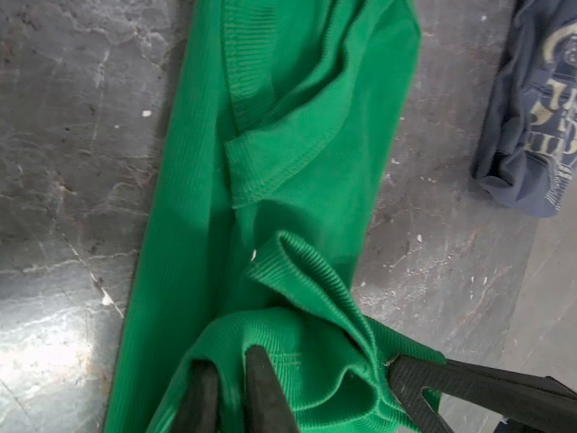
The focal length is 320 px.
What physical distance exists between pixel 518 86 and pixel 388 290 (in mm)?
213

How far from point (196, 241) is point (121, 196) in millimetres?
34

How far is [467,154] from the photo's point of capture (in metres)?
0.322

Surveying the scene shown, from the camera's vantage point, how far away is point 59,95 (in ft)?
0.291

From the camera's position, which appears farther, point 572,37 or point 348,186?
point 572,37

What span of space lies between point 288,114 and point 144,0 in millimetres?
68

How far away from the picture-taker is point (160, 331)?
126mm

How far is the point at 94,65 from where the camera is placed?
94mm

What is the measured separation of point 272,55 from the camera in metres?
0.131

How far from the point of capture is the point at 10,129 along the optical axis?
0.268 ft

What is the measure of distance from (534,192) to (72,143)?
0.406 metres

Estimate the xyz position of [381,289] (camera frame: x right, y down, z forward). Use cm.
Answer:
(6.8, 5.1, 26.3)

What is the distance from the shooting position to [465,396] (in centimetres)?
16.4

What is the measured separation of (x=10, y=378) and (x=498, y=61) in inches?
16.18

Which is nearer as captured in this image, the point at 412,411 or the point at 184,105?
the point at 184,105

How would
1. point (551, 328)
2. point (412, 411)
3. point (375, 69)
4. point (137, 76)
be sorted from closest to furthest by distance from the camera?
point (137, 76), point (412, 411), point (375, 69), point (551, 328)

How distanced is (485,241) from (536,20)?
209 mm

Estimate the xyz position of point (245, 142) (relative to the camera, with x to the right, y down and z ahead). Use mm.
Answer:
(-18, -29, 128)

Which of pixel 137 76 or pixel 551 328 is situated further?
pixel 551 328

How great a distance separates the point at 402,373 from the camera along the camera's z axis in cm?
16.0

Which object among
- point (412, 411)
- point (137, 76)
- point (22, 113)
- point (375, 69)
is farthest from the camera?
point (375, 69)

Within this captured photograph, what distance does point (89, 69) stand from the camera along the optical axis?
0.093 meters

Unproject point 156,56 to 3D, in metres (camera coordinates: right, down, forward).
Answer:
(-0.049, -0.055, 0.107)
